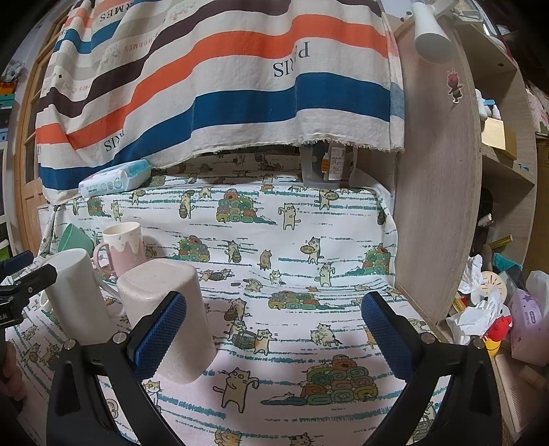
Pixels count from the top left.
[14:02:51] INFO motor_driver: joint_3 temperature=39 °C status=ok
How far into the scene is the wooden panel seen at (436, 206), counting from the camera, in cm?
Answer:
about 23.8 centimeters
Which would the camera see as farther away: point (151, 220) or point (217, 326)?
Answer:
point (151, 220)
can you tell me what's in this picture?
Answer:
black gripper fingers reach over a white sheet printed with little cartoon cats, with a mug and pale tapered objects on the left, a striped cloth hanging above and cluttered shelves on the right.
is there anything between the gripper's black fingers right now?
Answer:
no, they look open and empty
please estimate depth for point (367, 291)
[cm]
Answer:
about 33.6 centimeters
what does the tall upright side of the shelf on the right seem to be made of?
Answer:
wood or wood-look board
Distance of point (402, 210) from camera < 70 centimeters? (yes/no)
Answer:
yes
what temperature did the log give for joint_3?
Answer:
39 °C
